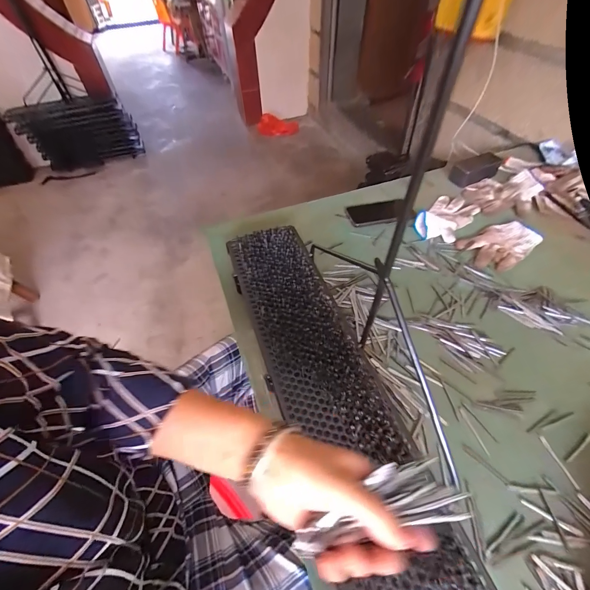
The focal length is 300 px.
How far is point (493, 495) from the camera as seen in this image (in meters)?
0.387

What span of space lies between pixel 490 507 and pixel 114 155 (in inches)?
107.27

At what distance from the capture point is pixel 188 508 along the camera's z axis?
421 millimetres

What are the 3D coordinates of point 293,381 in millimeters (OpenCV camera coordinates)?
(-3, 122, 418)

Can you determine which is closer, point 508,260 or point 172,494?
point 172,494

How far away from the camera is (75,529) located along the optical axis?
0.201 m

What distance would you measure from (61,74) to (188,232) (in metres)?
1.452

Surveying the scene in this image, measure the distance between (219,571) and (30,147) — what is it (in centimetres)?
272.2

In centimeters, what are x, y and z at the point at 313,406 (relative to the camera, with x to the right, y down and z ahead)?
(2.5, 14.9, 39.9)

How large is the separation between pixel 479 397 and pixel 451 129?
1007 mm

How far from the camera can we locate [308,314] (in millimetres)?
470

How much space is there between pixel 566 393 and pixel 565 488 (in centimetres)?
14.7

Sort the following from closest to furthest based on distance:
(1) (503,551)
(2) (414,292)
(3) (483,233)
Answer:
1. (1) (503,551)
2. (2) (414,292)
3. (3) (483,233)

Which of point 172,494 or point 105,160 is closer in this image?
point 172,494

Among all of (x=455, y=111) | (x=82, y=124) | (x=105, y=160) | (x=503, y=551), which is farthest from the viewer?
(x=105, y=160)

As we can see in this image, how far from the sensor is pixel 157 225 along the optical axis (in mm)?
1780

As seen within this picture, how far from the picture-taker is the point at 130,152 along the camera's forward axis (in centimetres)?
223.1

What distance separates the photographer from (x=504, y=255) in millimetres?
642

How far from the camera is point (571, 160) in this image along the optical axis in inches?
32.60

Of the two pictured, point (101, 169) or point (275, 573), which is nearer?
point (275, 573)

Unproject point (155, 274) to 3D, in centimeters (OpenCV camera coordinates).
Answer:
(-74.0, -10.7, 157.1)

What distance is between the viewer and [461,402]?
466 mm

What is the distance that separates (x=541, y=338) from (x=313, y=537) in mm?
539
